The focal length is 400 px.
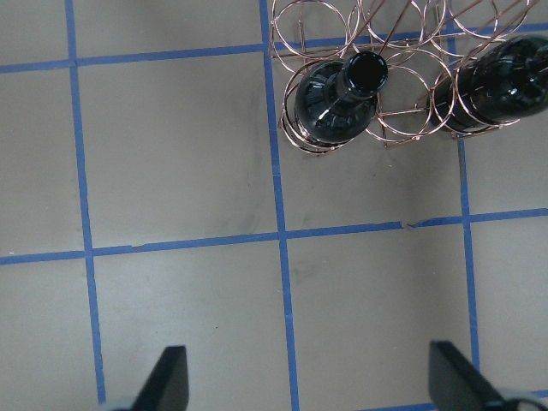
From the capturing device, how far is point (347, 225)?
50.5cm

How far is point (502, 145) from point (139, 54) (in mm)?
476

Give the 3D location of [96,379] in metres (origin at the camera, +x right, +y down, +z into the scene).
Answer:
(-0.231, 0.224, 0.500)

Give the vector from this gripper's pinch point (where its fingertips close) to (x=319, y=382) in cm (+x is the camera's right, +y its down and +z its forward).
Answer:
(4.2, 17.1, 34.8)

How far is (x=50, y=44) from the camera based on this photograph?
1.610 feet

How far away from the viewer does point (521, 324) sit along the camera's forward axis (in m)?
0.514

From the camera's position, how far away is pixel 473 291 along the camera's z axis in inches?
20.14

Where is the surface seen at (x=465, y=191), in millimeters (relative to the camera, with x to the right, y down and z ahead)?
(240, -15, 509)

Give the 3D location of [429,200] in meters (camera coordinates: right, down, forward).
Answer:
(0.193, -0.003, 0.508)

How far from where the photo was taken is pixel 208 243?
501mm

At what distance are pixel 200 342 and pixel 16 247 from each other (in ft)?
0.854

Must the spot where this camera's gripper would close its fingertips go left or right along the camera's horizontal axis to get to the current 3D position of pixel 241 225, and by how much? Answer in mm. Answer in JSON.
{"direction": "left", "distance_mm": 59}

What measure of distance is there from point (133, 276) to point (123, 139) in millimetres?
174

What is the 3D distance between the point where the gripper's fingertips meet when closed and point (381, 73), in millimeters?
177

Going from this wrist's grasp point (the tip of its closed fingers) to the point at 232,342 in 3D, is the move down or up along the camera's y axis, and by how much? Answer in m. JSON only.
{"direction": "down", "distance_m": 0.118}

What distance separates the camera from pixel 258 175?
501 millimetres

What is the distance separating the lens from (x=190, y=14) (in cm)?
49.5

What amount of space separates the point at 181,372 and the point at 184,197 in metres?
0.379

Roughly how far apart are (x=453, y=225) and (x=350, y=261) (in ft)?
0.461

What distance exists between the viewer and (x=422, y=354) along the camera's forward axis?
51.1cm

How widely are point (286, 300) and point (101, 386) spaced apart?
0.258 m

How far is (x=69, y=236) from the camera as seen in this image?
1.626ft
